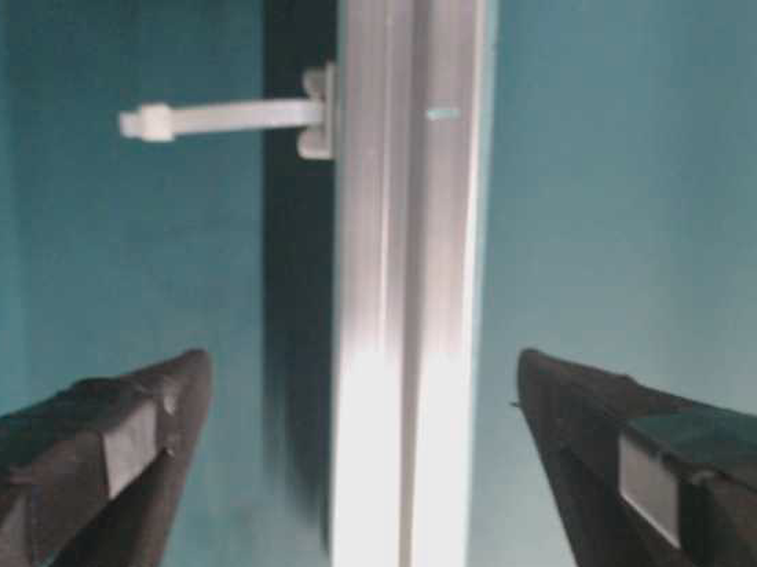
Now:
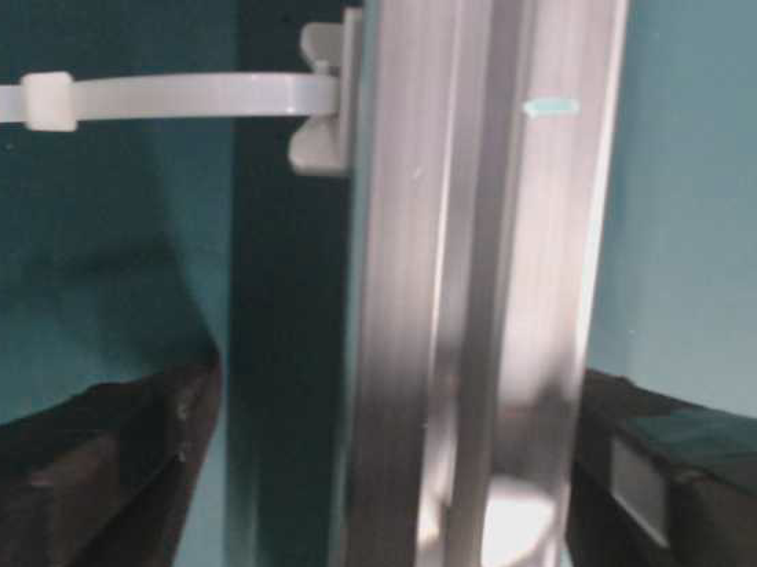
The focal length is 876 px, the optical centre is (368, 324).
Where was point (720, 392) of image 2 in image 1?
[594, 301]
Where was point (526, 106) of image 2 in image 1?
[429, 113]
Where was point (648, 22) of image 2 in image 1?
[529, 57]
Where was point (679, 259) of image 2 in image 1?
[560, 212]
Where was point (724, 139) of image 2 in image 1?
[584, 131]
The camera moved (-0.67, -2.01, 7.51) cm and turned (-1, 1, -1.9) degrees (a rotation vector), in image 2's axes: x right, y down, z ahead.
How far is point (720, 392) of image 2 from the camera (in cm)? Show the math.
Same point in image 1: (594, 301)
Lens distortion: small
Corrected for the turn = (594, 301) rotated by (1, -1, 1.9) degrees = (579, 293)
Parallax in x = 579 - 720 = -141 px
Pixels from centre = 579 - 368 = 211 px
Depth = (focal length * move right - pixels from centre * move ahead) / parallax = (876 * (-0.67) - 211 * 7.51) / (-141) = (-586.92 - 1584.61) / (-141) = -2171.53 / (-141) = 15.4 cm
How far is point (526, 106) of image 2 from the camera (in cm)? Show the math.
Same point in image 1: (429, 113)
Lens distortion: small
Corrected for the turn = (429, 113) rotated by (1, -1, 1.9) degrees = (421, 99)
Parallax in x = 421 - 526 = -105 px
Pixels from centre = 421 - 368 = 53 px
Depth = (focal length * move right - pixels from centre * move ahead) / parallax = (876 * (-0.67) - 53 * 7.51) / (-105) = (-586.92 - 398.03) / (-105) = -984.95 / (-105) = 9.4 cm
